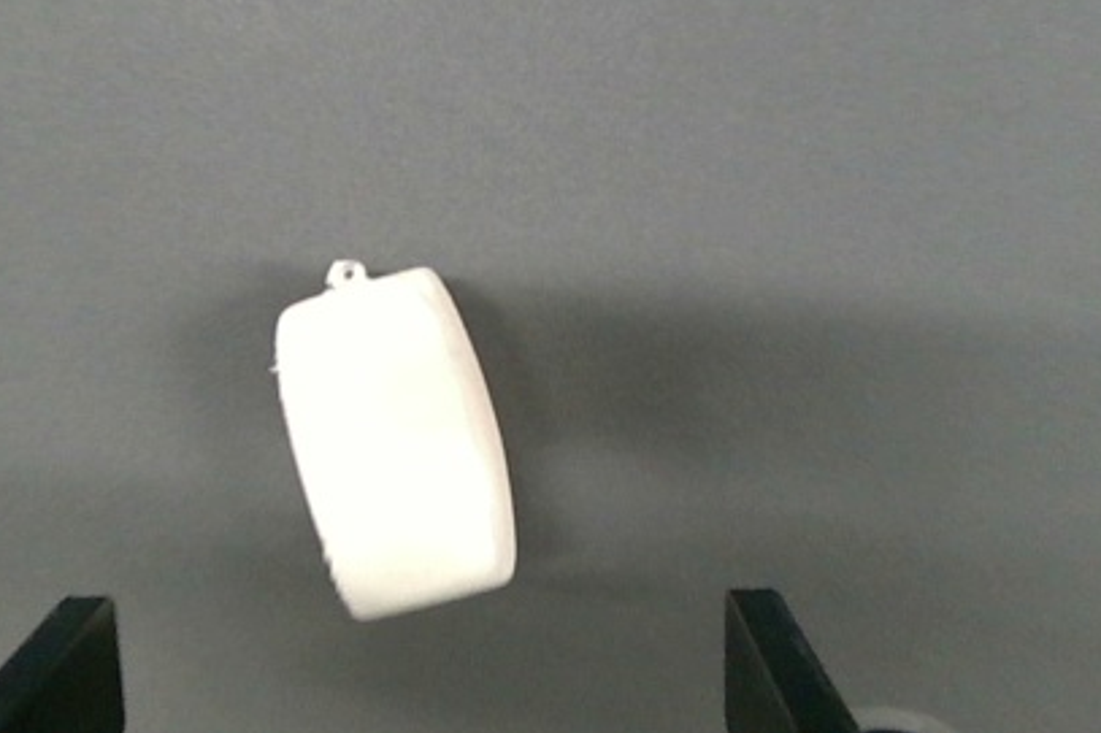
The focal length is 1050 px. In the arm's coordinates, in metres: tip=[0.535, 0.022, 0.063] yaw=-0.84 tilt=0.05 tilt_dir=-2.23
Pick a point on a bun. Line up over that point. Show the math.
Bun: at (401, 444)
Going straight down, the gripper lands at: (434, 591)
Gap right in the picture ≈ -0.006 m
Gap up in the picture ≈ 0.028 m
Picture right, in the arm's axes = (cos(yaw), sin(yaw)) = (cos(-0.84), sin(-0.84)) = (0.667, -0.745)
Picture up, in the arm's axes = (-sin(yaw), cos(yaw)) = (0.745, 0.667)
Move = gap right × picture right + gap up × picture up = -0.006 × (0.667, -0.745) + 0.028 × (0.745, 0.667) = (0.017, 0.023) m
Target = tip + move = (0.535, 0.022) + (0.017, 0.023) = (0.552, 0.045) m
Distance to move = √(0.017² + 0.023²) = 0.029 m
Already lined up (within 0.02 m)? 0.029 ≥ 0.02, so no
